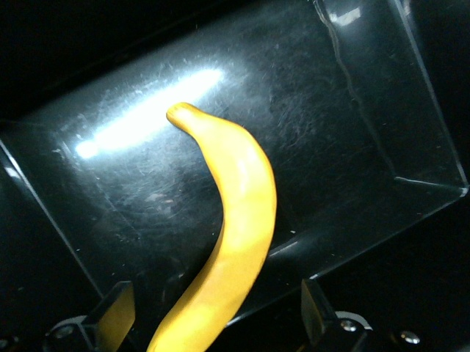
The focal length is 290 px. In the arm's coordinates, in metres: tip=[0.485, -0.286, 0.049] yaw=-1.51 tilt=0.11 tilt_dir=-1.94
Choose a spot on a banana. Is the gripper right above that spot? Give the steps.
Banana: at (237, 161)
Going straight down, the gripper lands at: (218, 271)
Offset right in the picture ≈ 0.013 m
Offset up in the picture ≈ 0.070 m
Picture right, in the arm's axes = (cos(yaw), sin(yaw)) = (cos(-1.51), sin(-1.51)) = (0.061, -0.998)
Picture up, in the arm's axes = (-sin(yaw), cos(yaw)) = (0.998, 0.061)
Move = offset right × picture right + offset up × picture up = 0.013 × (0.061, -0.998) + 0.070 × (0.998, 0.061) = (0.071, -0.009) m
New position = tip + move = (0.485, -0.286) + (0.071, -0.009) = (0.556, -0.295) m
Distance to move = √(0.071² + (-0.009)²) = 0.072 m
Lined up (within 0.02 m)? 0.072 ≥ 0.02, so no
